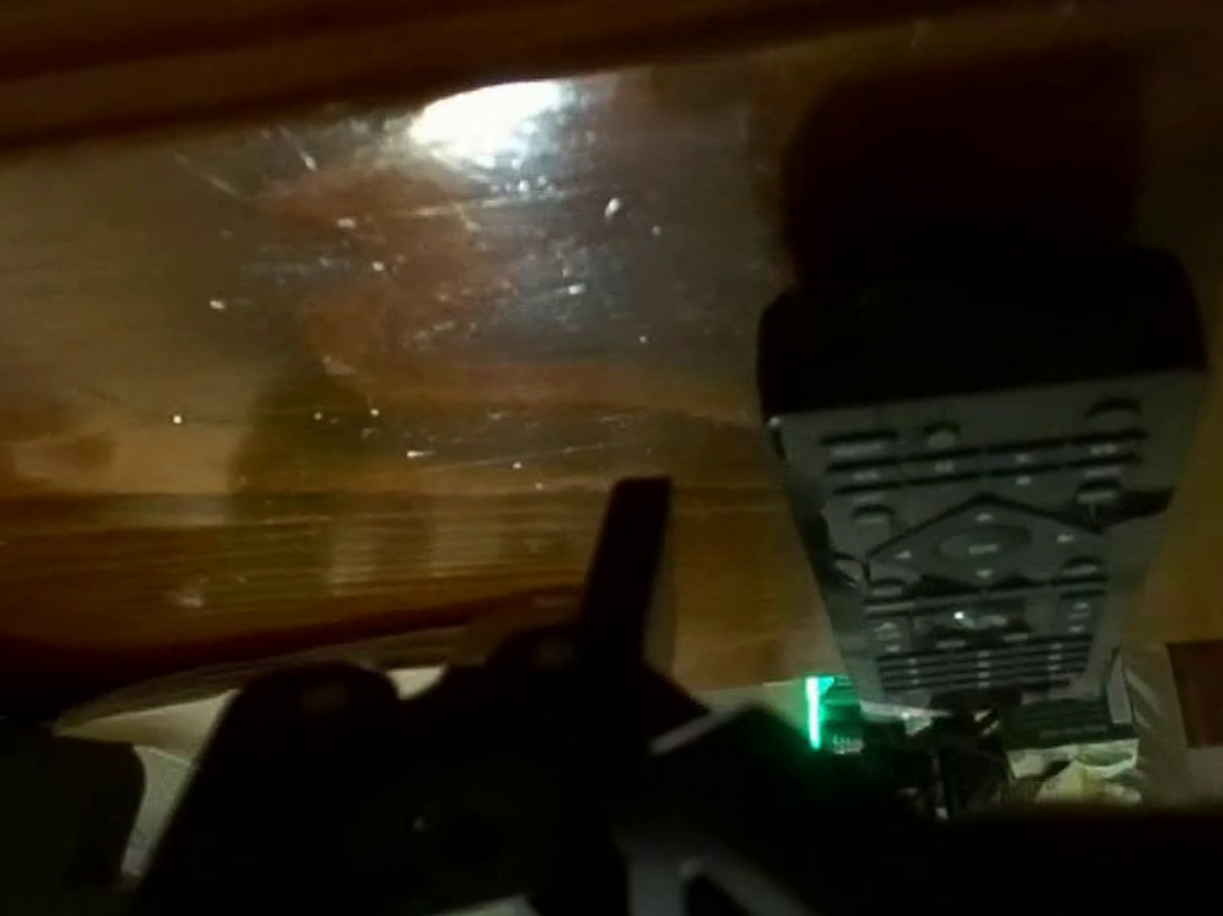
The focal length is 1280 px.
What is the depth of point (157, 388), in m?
0.185
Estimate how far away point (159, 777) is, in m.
0.328
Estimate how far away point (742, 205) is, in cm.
15.6
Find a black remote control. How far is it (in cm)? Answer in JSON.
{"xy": [981, 388], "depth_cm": 15.2}
